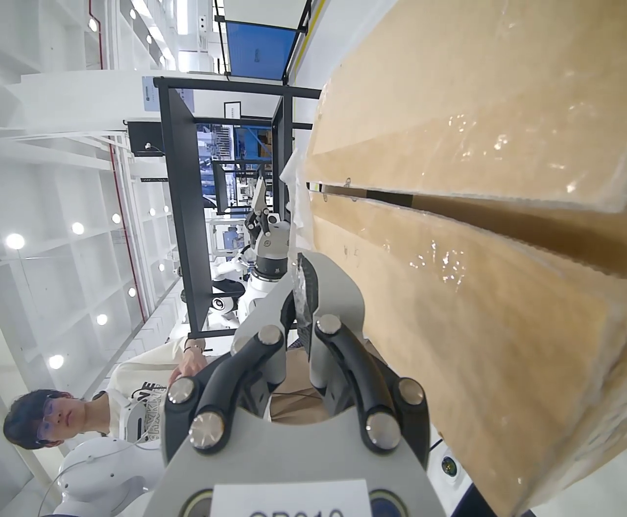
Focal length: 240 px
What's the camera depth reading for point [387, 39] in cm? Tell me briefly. Estimated at 14.3 cm.
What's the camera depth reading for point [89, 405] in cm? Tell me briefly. Estimated at 71.5 cm.
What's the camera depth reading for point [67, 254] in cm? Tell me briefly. Estimated at 333.8 cm.
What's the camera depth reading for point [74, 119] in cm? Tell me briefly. Estimated at 267.3 cm.
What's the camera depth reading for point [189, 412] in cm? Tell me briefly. Estimated at 6.6 cm.
